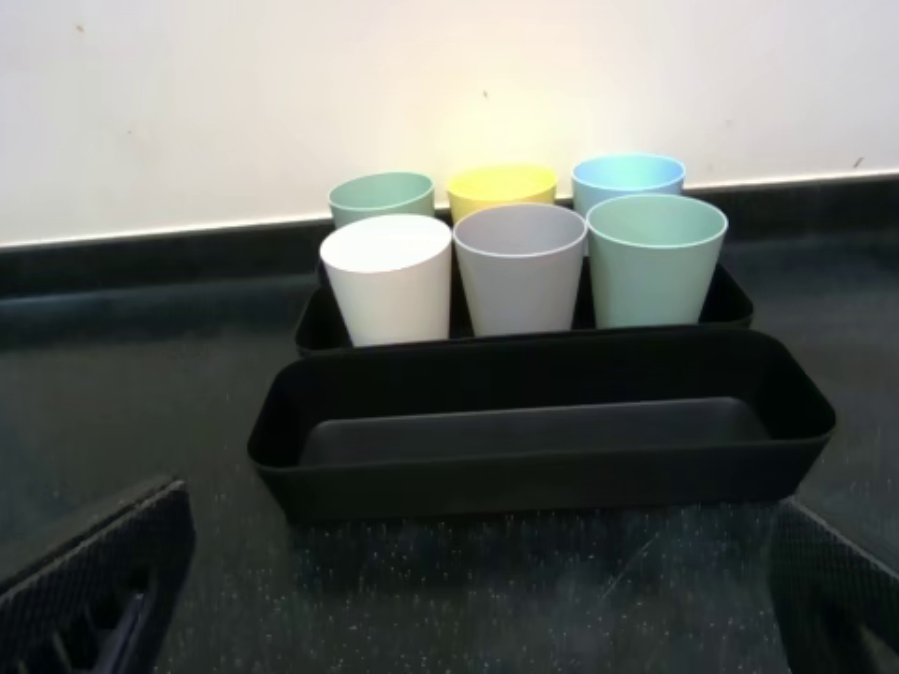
the yellow cup seen at (x=508, y=184) depth estimate	464 millimeters.
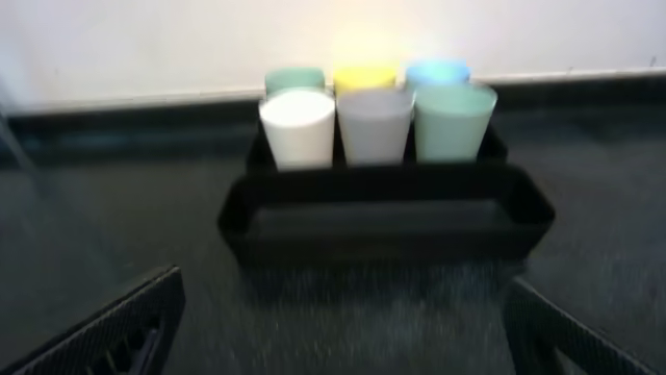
the mint-green cup seen at (x=456, y=135) depth estimate	315 millimeters.
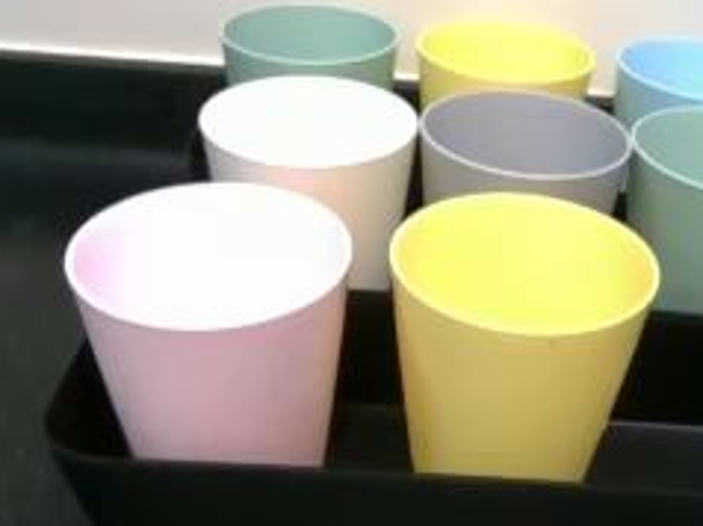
the yellow cup seen at (x=524, y=276) depth estimate	306 millimeters.
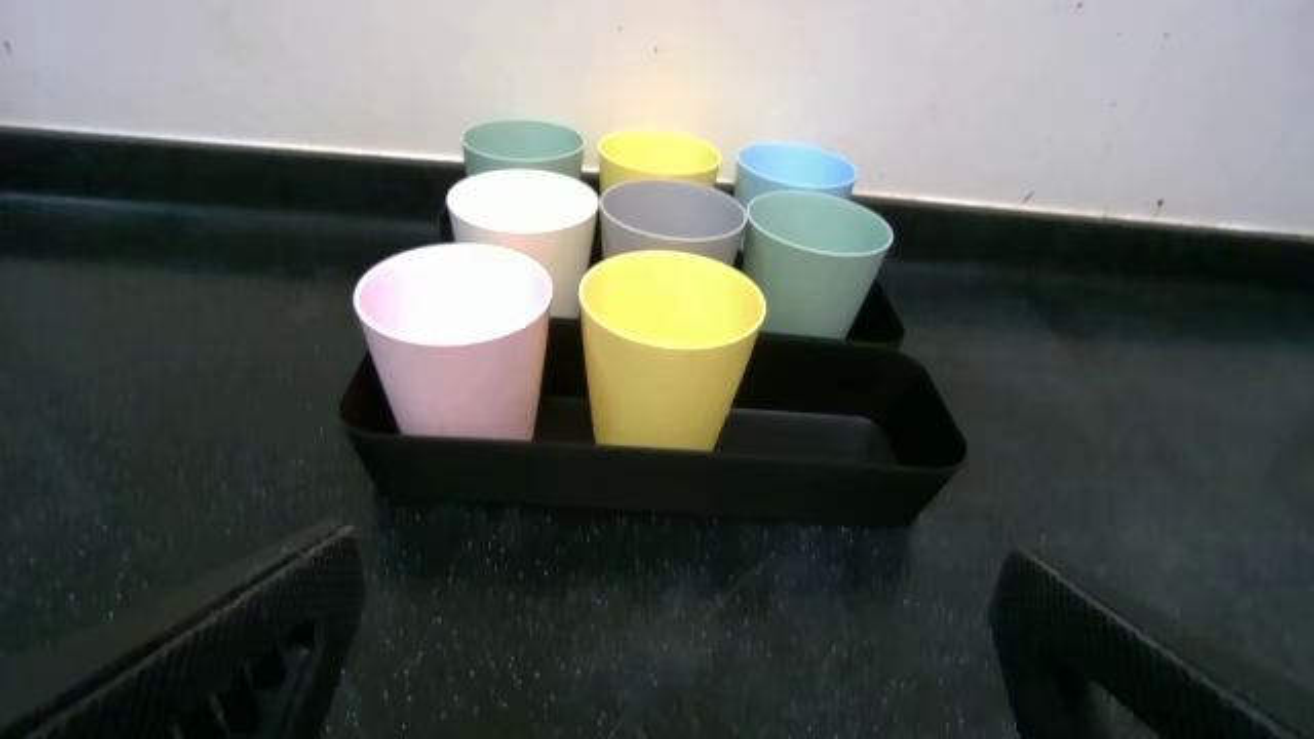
the yellow cup seen at (x=672, y=306) depth estimate	307 millimeters.
